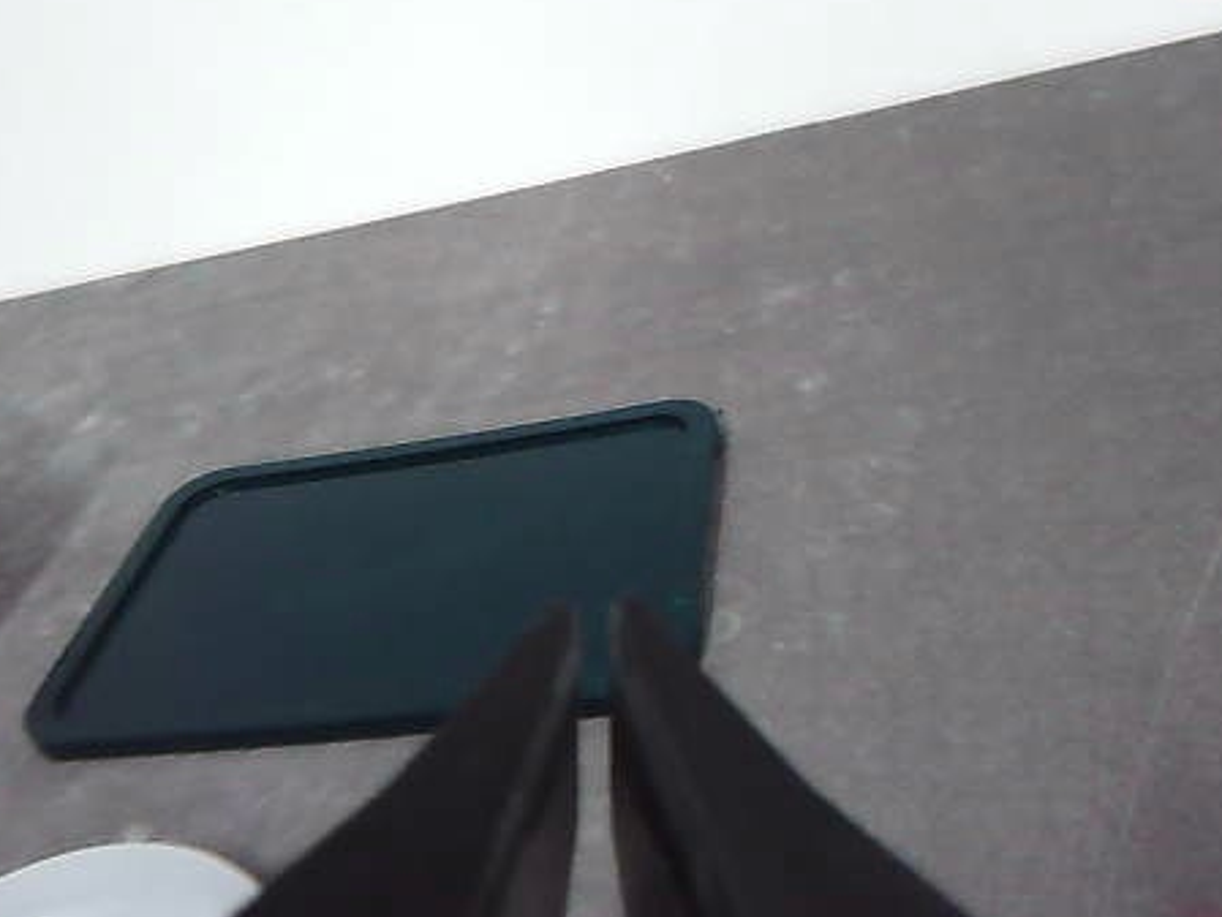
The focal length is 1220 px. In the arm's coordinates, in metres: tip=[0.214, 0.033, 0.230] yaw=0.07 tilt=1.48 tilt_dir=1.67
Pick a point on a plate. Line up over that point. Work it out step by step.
Plate: pixel (110, 910)
Where the gripper would land: below the image
Gap right in the image ~ -0.220 m
Gap up in the image ~ 0.166 m
Image right, in the arm's axes = (cos(yaw), sin(yaw)) = (cos(0.07), sin(0.07)) = (0.998, 0.070)
Image up, in the arm's axes = (-sin(yaw), cos(yaw)) = (-0.070, 0.998)
Move = gap right * image right + gap up * image up = -0.220 * (0.998, 0.070) + 0.166 * (-0.070, 0.998) = (-0.231, 0.150) m
Target = tip + move = (0.214, 0.033) + (-0.231, 0.150) = (-0.017, 0.183) m
Distance to move = sqrt((-0.231)**2 + 0.150**2) = 0.275 m
Lined up to begin with (within 0.02 m)? 0.275 >= 0.02, so no
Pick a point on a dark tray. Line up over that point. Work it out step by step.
Dark tray: pixel (327, 597)
Where the gripper would land: below the image
Gap right in the image ~ -0.172 m
Gap up in the image ~ 0.296 m
Image right, in the arm's axes = (cos(yaw), sin(yaw)) = (cos(0.07), sin(0.07)) = (0.998, 0.070)
Image up, in the arm's axes = (-sin(yaw), cos(yaw)) = (-0.070, 0.998)
Move = gap right * image right + gap up * image up = -0.172 * (0.998, 0.070) + 0.296 * (-0.070, 0.998) = (-0.192, 0.283) m
Target = tip + move = (0.214, 0.033) + (-0.192, 0.283) = (0.022, 0.316) m
Distance to move = sqrt((-0.192)**2 + 0.283**2) = 0.342 m
Lined up to begin with (within 0.02 m)? 0.342 >= 0.02, so no
